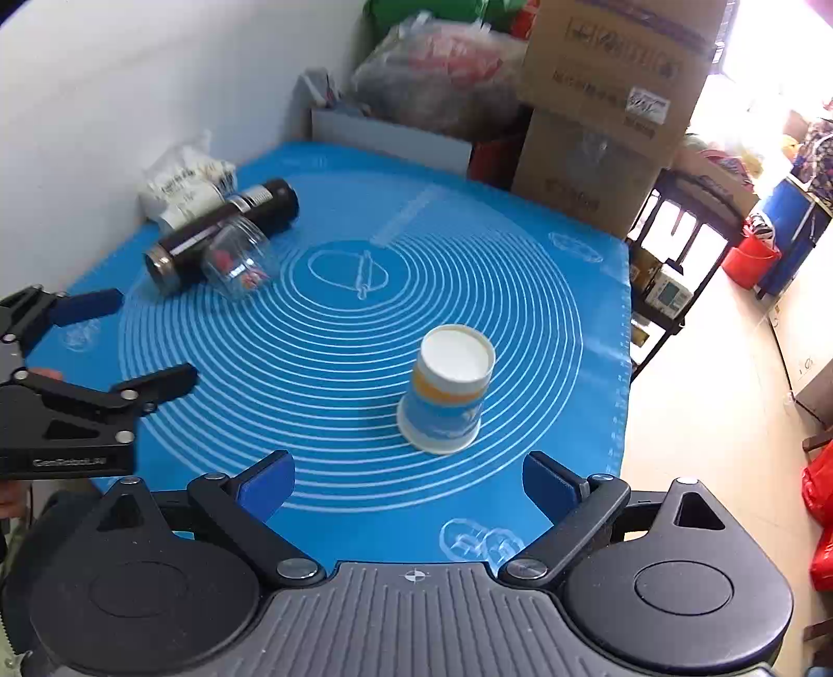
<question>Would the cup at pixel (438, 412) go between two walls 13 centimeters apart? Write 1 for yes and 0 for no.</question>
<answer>1</answer>
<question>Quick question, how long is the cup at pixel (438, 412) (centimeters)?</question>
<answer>I'd put the cup at pixel (438, 412) at 10.2 centimeters.</answer>
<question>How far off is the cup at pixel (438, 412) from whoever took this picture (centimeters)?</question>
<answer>Looks like 27.3 centimeters.</answer>
